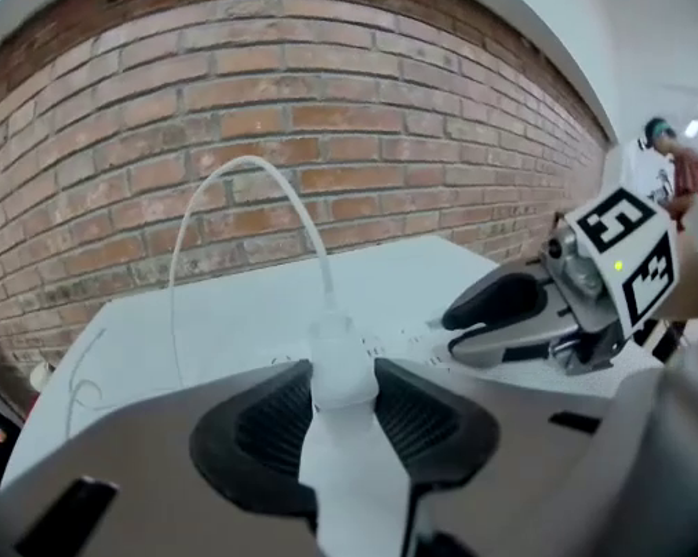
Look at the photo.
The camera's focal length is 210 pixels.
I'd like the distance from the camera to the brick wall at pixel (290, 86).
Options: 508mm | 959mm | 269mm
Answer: 269mm
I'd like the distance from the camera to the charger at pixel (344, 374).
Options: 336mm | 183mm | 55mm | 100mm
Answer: 100mm
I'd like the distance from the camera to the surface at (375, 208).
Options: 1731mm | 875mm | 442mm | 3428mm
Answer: 442mm
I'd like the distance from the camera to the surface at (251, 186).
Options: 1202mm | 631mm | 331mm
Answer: 331mm
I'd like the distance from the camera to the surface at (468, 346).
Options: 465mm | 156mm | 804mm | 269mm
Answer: 156mm
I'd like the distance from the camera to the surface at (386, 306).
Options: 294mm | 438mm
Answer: 294mm
